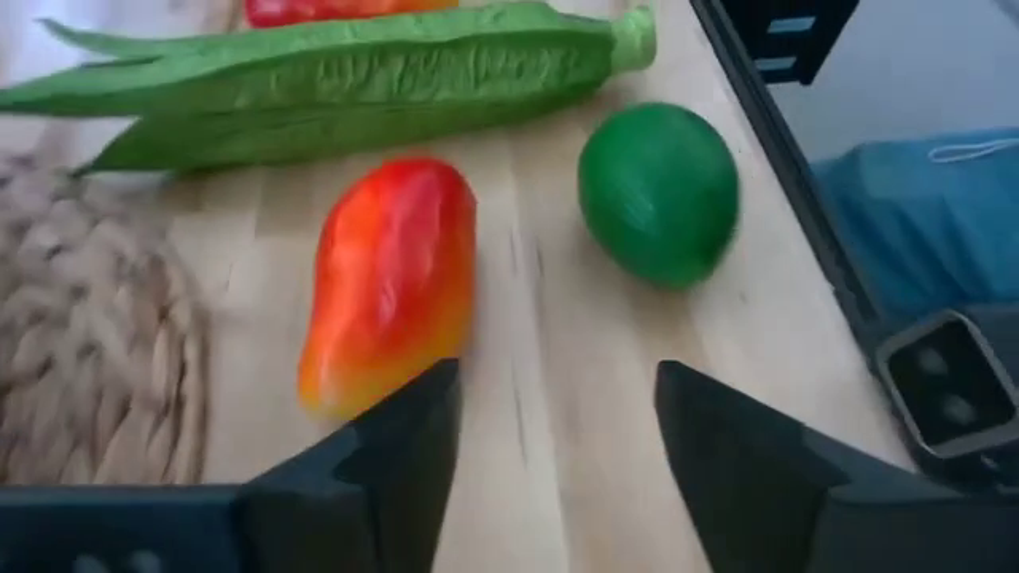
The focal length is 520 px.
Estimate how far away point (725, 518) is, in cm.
7.9
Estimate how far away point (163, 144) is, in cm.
24.9
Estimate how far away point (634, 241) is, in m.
0.206
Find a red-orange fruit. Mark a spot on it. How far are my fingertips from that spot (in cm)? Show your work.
Where the fingertips would meet: at (561, 382), depth ≈ 11.0 cm
Red-orange fruit: at (390, 277), depth ≈ 18.1 cm
Ahead = object depth - fingertip depth = 18.1 - 11.0 = 7.1 cm
Right of the fingertips ≈ -5.3 cm
Down from the fingertips ≈ -2.4 cm
Distance = √(ahead² + right² + down²) = √(7.1² + (-5.3)² + (-2.4)²) = 9.2 cm
